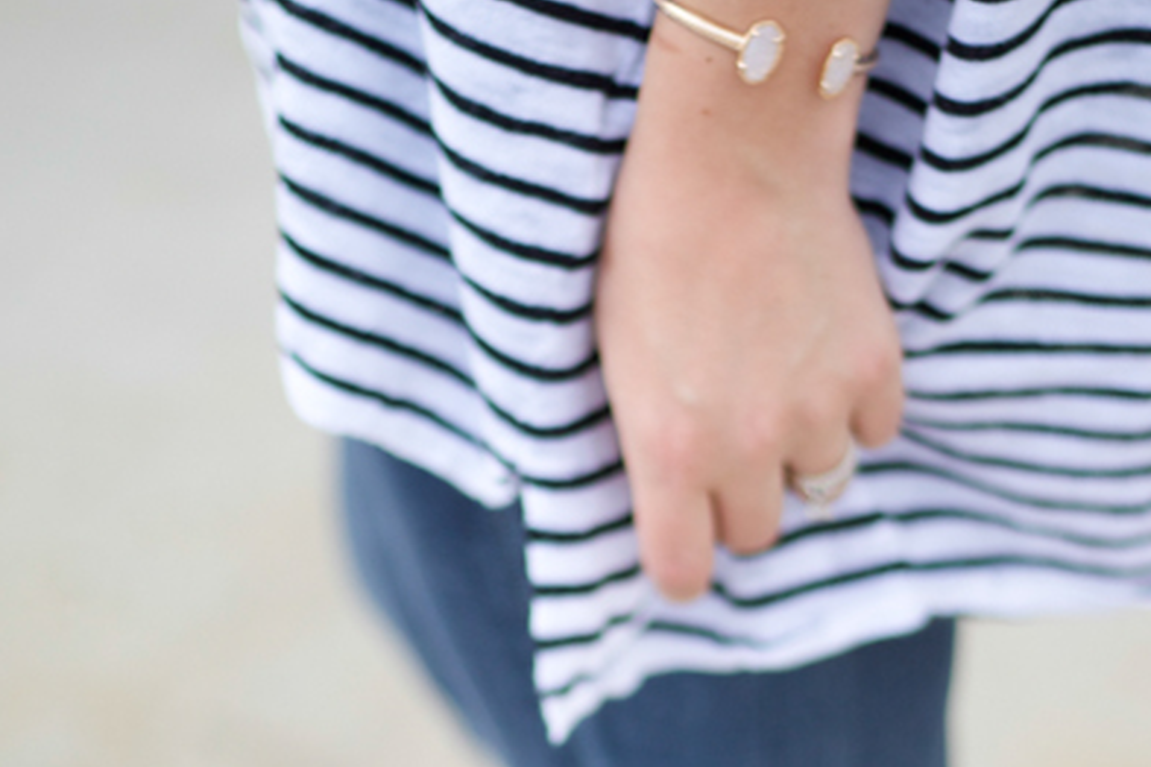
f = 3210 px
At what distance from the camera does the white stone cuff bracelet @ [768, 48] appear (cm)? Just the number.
88.4
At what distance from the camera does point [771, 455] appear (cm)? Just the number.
94.9
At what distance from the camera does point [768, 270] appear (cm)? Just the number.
92.0
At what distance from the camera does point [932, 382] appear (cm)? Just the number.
99.9
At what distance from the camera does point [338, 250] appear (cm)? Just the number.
99.4
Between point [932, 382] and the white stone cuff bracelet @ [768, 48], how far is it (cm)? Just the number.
15.1
